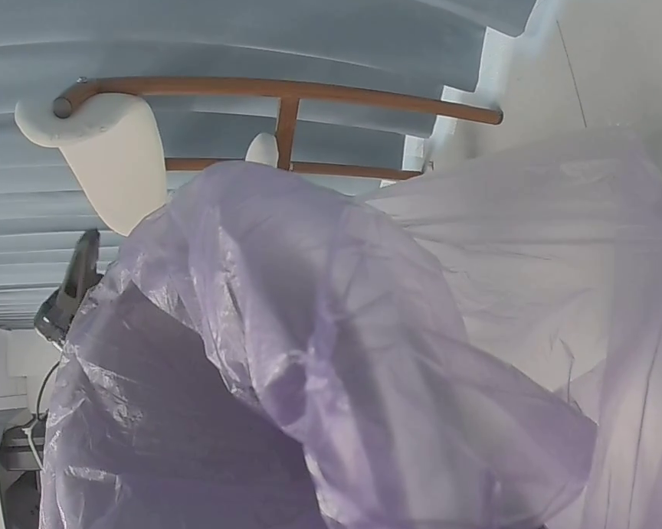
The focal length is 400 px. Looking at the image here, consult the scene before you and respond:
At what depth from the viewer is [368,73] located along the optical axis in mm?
722

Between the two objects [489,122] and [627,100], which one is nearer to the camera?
[627,100]

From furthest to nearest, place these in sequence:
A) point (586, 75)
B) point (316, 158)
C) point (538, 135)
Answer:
point (316, 158) → point (538, 135) → point (586, 75)

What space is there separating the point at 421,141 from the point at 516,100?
37.6 centimetres

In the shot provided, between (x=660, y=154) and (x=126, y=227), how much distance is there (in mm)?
992

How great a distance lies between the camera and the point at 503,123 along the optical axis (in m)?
0.68

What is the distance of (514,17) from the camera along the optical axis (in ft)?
1.79

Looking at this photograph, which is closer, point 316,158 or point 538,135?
point 538,135

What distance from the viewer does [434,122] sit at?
0.89 m

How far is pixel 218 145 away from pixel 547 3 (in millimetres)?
740

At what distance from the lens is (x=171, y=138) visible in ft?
2.96

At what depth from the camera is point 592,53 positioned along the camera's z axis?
18.12 inches

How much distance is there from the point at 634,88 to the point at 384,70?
436mm

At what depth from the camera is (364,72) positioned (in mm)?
722

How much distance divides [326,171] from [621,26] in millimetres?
689

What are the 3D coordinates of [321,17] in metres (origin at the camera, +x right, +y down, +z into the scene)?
(-0.038, -0.413, 0.631)

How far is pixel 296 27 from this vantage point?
2.073 ft

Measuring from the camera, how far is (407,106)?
0.65 meters

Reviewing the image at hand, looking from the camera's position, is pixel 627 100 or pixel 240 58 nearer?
pixel 627 100

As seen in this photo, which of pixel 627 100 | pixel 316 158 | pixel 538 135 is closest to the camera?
pixel 627 100

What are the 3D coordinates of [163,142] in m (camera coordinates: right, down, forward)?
(-0.388, -0.272, 0.902)

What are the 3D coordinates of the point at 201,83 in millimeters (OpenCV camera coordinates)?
(-204, -265, 584)

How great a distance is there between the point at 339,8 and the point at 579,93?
1.381 feet
